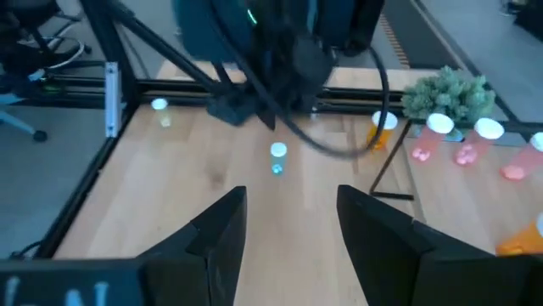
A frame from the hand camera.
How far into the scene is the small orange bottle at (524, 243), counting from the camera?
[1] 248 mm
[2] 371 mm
[1] 248 mm
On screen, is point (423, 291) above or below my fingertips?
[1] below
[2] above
[1] below
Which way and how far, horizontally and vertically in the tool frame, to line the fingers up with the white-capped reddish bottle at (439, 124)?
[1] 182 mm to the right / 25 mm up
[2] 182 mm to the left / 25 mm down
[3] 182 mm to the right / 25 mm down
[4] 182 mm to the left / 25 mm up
[3] 182 mm to the right / 25 mm down
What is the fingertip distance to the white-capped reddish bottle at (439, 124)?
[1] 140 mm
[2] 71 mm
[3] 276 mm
[3] 276 mm
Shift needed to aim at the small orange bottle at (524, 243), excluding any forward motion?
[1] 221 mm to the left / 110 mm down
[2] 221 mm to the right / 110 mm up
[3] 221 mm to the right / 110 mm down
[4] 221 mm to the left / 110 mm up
[3] 221 mm to the right / 110 mm down
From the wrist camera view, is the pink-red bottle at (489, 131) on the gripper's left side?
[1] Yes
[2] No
[2] No
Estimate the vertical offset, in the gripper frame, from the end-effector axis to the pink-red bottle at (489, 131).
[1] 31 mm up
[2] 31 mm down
[2] 31 mm down
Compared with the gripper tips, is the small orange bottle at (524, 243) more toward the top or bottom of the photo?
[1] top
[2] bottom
[2] bottom
